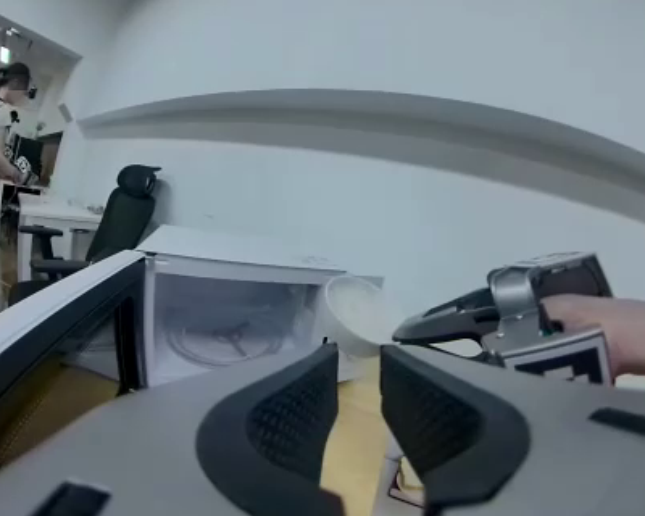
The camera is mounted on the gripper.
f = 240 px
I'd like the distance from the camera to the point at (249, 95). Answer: 83.8cm.
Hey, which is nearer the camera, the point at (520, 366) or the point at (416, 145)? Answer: The point at (520, 366).
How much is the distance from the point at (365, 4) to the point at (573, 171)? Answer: 94.6cm.
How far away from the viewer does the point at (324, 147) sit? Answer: 85.4cm.
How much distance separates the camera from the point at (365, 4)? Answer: 58.8cm.
